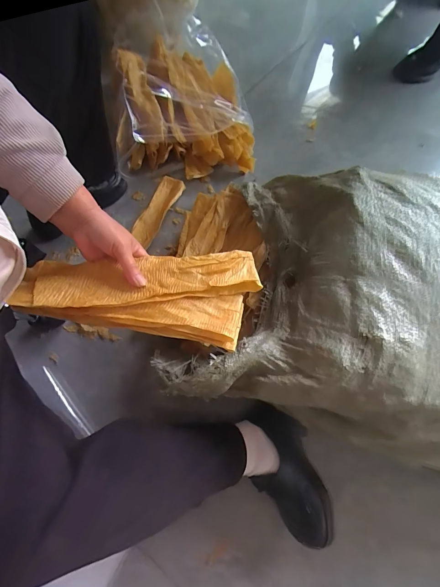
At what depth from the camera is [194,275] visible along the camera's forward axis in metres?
0.409

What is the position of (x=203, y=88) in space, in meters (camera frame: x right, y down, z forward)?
(-0.045, -0.568, 0.832)

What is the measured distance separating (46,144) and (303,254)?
41.2cm

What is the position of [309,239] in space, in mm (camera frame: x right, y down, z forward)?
(159, -96, 534)

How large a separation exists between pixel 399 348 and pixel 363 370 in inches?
2.47

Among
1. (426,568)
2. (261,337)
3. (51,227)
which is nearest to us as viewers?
(261,337)

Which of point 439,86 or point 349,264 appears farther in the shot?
point 439,86

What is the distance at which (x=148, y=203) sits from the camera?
78.9 cm

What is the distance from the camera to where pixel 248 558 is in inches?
22.38

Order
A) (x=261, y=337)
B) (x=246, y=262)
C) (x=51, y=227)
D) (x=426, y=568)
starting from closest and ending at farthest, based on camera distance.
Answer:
(x=246, y=262) < (x=261, y=337) < (x=426, y=568) < (x=51, y=227)

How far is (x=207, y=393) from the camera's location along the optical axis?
1.544 ft

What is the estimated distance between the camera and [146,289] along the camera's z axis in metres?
0.401

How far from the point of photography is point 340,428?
1.652 ft

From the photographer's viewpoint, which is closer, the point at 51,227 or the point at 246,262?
the point at 246,262

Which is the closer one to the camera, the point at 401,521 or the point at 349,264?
the point at 349,264

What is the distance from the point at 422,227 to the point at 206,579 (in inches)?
28.93

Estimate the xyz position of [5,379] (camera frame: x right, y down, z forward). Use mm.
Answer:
(-306, 123, 429)

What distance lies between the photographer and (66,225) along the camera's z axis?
1.312ft

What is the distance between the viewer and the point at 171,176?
0.794 m

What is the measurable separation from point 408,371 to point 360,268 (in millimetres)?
163

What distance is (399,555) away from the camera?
576mm

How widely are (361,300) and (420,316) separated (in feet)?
0.289

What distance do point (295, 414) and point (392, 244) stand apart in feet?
1.079
